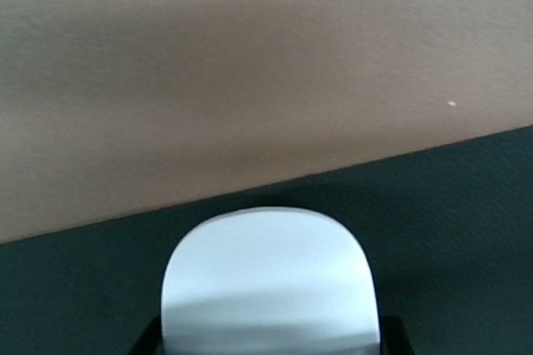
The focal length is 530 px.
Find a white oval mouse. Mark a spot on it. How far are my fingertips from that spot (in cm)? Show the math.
Where the fingertips would meet: at (278, 340), depth ≈ 16.4 cm
White oval mouse: at (269, 312), depth ≈ 14.2 cm
Ahead = object depth - fingertip depth = 14.2 - 16.4 = -2.2 cm
Right of the fingertips ≈ -0.1 cm
Down from the fingertips ≈ -1.6 cm
Total distance = sqrt(ahead^2 + right^2 + down^2) = sqrt((-2.2)^2 + (-0.1)^2 + (-1.6)^2) = 2.7 cm
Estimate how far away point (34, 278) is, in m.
0.167
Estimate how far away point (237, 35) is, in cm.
14.7
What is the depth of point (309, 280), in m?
0.142
